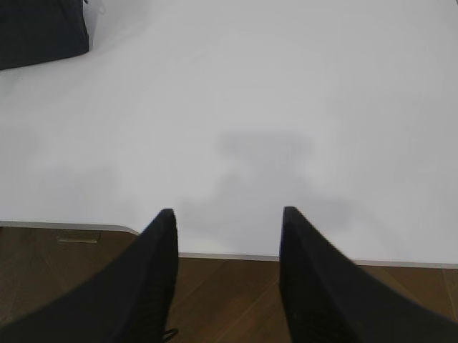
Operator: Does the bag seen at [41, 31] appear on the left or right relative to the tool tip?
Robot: Left.
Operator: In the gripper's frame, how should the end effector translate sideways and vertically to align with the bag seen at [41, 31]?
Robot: Left: 22.4 cm, then up: 3.5 cm.
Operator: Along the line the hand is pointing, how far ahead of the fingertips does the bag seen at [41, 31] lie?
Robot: 37.4 cm.
